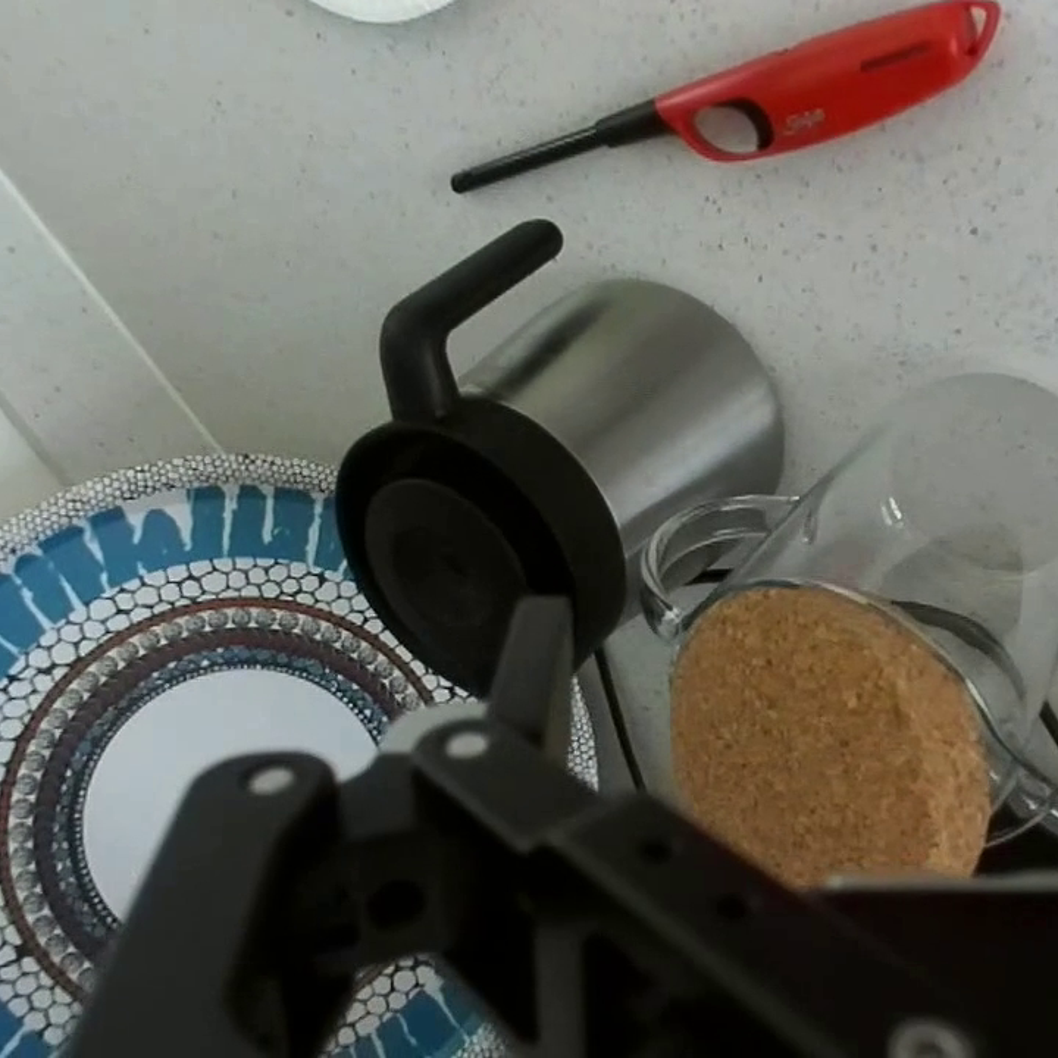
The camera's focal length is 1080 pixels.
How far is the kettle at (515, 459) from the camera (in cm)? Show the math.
True size: about 21.1 cm
Endpoints: (366, 594), (694, 298)
Size in the image = sqrt((694 - 366)^2 + (594 - 298)^2) = 442 px
Distance from the camera = focal length * true size / size in the image = 1080 * 21.1 / 442 = 51.6 cm
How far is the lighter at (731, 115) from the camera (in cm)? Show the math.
True size: about 3.8 cm
Endpoints: (717, 74), (746, 160)
Size in the image = sqrt((746 - 717)^2 + (160 - 74)^2) = 91 px
Distance from the camera = focal length * true size / size in the image = 1080 * 3.8 / 91 = 45.1 cm
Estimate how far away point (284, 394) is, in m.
0.754
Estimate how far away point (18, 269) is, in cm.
78.2
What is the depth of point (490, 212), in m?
0.580
